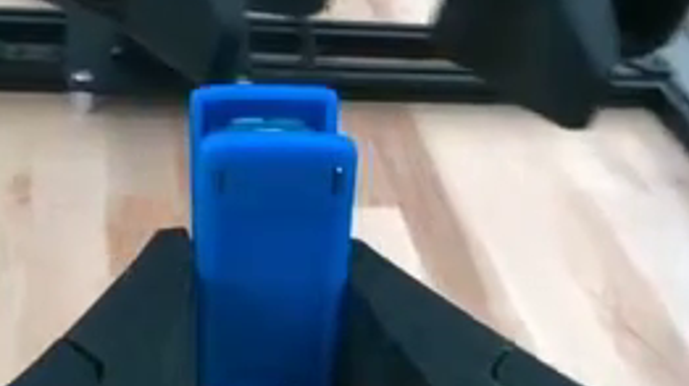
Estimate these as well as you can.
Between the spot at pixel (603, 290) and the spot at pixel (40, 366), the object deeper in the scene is the spot at pixel (603, 290).
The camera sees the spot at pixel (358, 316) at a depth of ninety millimetres.
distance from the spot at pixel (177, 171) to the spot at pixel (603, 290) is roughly two hundred fifty-one millimetres
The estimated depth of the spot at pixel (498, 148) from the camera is six hundred two millimetres.
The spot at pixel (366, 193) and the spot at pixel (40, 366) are four hundred seventy-two millimetres apart.
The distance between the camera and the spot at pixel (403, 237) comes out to five hundred sixteen millimetres.
